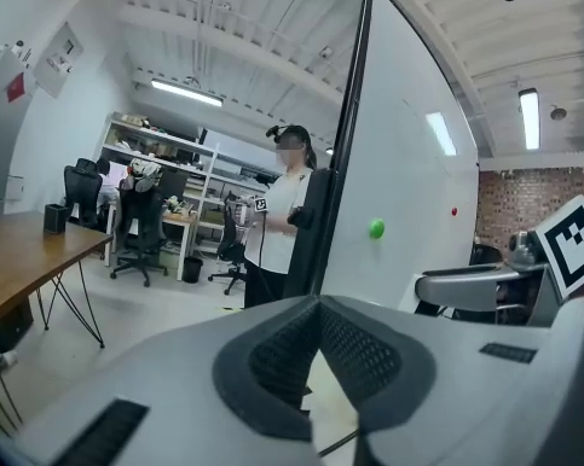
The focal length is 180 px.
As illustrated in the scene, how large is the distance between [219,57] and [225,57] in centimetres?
11.0

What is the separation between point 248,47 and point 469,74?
2.88 metres

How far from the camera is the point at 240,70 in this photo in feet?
7.45

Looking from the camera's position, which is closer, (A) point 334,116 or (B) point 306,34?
(B) point 306,34

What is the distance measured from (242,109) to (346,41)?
2764mm

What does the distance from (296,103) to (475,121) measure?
3242 mm

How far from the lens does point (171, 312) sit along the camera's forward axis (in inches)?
71.97

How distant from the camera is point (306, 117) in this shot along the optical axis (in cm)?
342.2

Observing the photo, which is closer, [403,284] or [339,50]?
[403,284]

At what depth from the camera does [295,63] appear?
1909 millimetres

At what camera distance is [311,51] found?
162.6 centimetres

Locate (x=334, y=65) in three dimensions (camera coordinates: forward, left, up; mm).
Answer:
(1785, -507, 2241)

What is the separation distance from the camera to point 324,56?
1.64 m

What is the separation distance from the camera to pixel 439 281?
12.9cm

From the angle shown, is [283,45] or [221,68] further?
[221,68]

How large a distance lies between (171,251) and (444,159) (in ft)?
11.02

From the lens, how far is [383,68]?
0.796ft

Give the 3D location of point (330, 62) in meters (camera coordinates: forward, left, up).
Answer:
(1.737, -0.446, 2.250)

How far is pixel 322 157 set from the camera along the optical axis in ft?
14.69

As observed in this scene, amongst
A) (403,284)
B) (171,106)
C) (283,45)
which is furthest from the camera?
(171,106)

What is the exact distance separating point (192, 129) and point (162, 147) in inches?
66.08

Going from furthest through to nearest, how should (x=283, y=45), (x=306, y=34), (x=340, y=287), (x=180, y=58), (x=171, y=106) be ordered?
(x=171, y=106), (x=180, y=58), (x=283, y=45), (x=306, y=34), (x=340, y=287)

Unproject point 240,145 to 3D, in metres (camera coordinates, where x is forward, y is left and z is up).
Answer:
(4.903, 1.580, 2.504)
